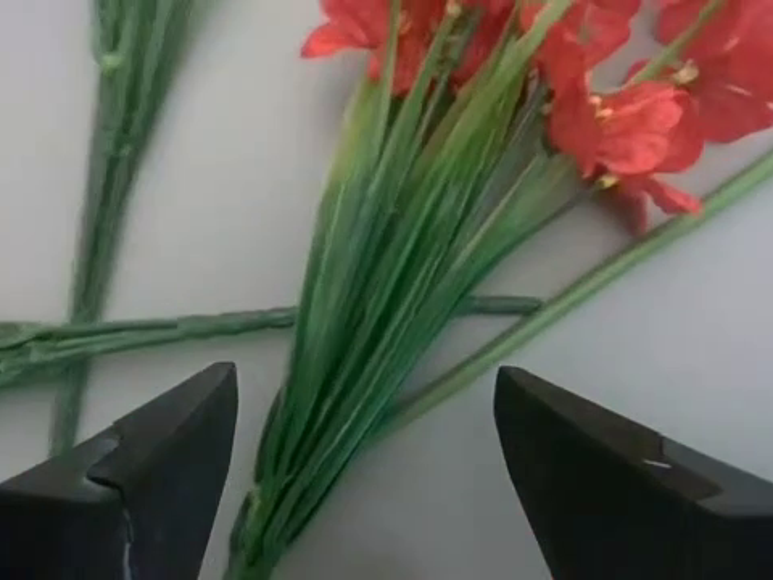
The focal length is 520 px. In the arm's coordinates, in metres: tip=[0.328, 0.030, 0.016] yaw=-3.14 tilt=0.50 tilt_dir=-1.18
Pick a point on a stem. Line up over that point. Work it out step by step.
Stem: at (456, 379)
Going straight down, the gripper lands at: (376, 378)
Error right in the picture ≈ 0.019 m
Error up in the picture ≈ -0.001 m
Picture right, in the arm's axes = (cos(yaw), sin(yaw)) = (cos(-3.14), sin(-3.14)) = (-1.000, -0.002)
Picture up, in the arm's axes = (-sin(yaw), cos(yaw)) = (0.002, -1.000)
Move = error right × picture right + error up × picture up = 0.019 × (-1.000, -0.002) + (-0.001) × (0.002, -1.000) = (-0.019, 0.001) m
Goal = tip + move = (0.328, 0.030) + (-0.019, 0.001) = (0.309, 0.031) m
Distance to move = √((-0.019)² + 0.001²) = 0.019 m
Lined up before the move (within 0.02 m)? 0.019 < 0.02, so yes
